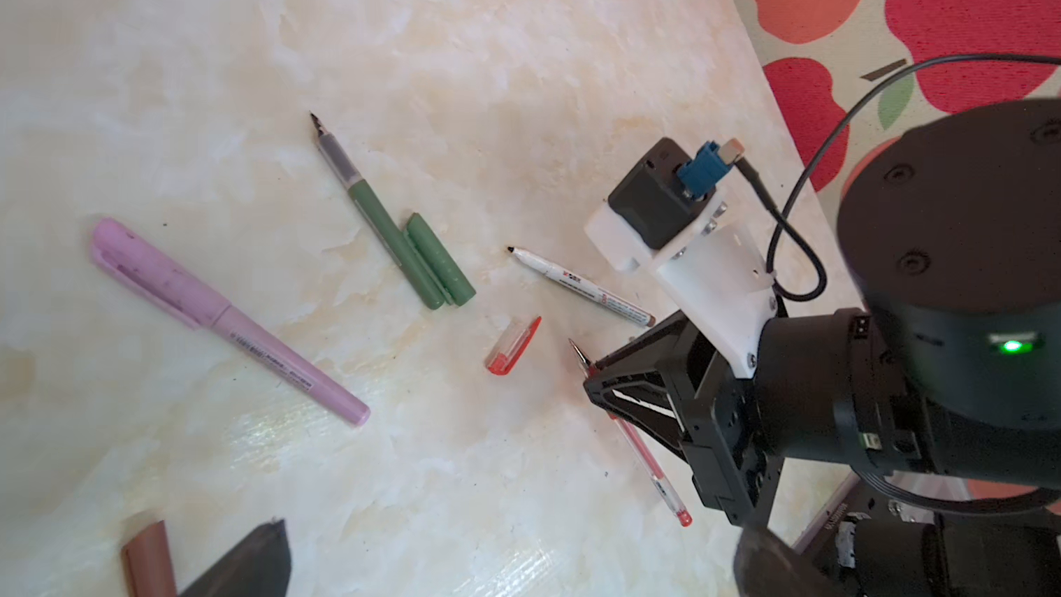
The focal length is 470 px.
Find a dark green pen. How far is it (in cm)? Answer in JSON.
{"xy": [406, 257], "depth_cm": 26.6}
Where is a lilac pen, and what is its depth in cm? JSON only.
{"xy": [126, 257], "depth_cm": 19.7}
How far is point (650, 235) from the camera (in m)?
0.195
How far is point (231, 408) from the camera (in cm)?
21.0
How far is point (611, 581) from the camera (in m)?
0.286
